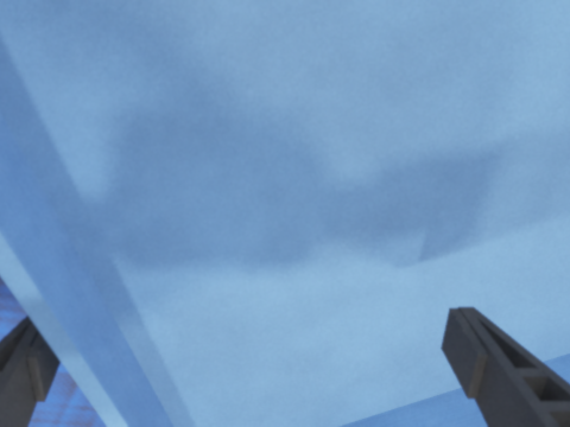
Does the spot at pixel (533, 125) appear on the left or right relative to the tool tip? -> Right
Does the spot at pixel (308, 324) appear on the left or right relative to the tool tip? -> Right
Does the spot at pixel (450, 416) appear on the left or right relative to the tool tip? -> Right
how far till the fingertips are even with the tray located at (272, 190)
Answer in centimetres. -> 1.7 cm
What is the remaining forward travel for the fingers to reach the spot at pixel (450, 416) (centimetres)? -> 4.3 cm
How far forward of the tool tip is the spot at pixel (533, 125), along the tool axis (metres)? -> 0.028 m
